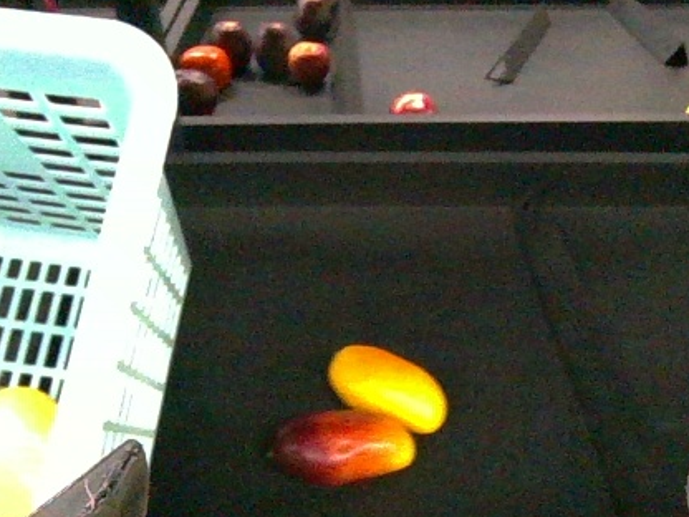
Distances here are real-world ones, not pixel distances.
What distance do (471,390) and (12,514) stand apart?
40.6 centimetres

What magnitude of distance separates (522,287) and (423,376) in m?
0.229

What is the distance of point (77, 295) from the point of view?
1.471 ft

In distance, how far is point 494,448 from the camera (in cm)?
56.6

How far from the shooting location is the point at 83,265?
18.12 inches

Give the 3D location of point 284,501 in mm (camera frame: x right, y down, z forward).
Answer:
(-49, 194, 513)

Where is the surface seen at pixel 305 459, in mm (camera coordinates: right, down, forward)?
(-31, 160, 514)

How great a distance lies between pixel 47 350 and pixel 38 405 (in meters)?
0.073

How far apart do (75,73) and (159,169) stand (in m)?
0.071

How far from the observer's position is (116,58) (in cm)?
28.6

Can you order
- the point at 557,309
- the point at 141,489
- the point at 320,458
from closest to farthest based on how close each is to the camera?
the point at 141,489
the point at 320,458
the point at 557,309

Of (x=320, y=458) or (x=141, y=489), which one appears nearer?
(x=141, y=489)

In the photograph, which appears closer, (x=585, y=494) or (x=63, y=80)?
(x=63, y=80)

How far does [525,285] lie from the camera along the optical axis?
765mm

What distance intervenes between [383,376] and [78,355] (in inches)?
14.98

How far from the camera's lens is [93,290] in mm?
242

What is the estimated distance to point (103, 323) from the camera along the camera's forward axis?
0.238 meters

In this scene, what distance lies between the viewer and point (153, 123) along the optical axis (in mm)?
267

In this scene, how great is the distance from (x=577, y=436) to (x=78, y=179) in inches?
18.20

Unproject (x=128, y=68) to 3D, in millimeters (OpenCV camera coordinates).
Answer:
(-89, -78, 282)

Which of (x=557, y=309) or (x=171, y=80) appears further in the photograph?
(x=557, y=309)

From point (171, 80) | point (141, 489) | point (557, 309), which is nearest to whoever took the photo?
point (141, 489)

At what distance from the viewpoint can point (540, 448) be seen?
22.40 inches
